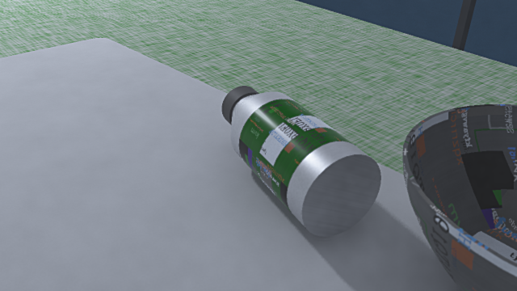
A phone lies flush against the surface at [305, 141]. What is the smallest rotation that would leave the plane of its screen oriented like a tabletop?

23°.

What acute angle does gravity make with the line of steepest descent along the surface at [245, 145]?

5°.

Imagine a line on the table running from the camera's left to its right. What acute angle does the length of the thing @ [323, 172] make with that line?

62°.

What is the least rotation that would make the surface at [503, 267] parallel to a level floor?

77°.

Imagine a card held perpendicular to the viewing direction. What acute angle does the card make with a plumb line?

30°.

